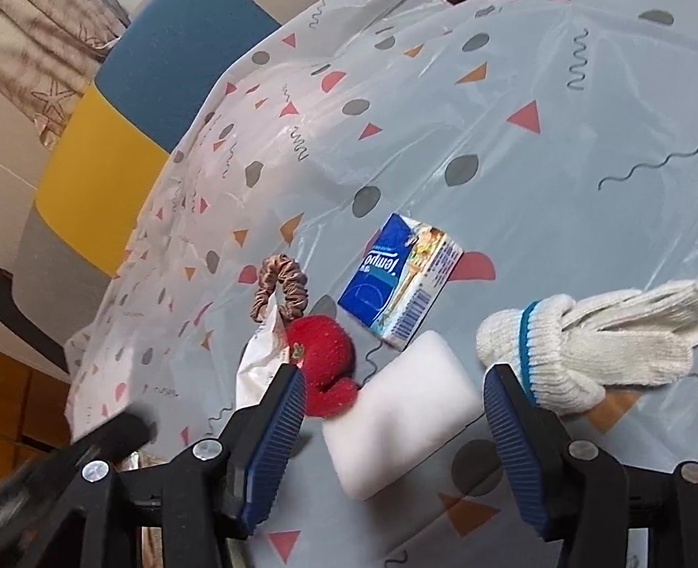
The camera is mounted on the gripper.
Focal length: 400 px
Range to the point at 577,203 (cm)? Digits only.
19.4

Between the point at 183,25 and the point at 121,157, how much farther out is the latter (cm)? Digits only.
11.0

Can you estimate how far the point at 459,64 is from the point at 121,157 (cm)? Digits only.
80.1

Which object has the greater depth, the point at 581,130 or the point at 459,64?
point at 459,64

Is the point at 145,321 nearer the camera than the point at 176,521, or is it the reverse?
point at 176,521

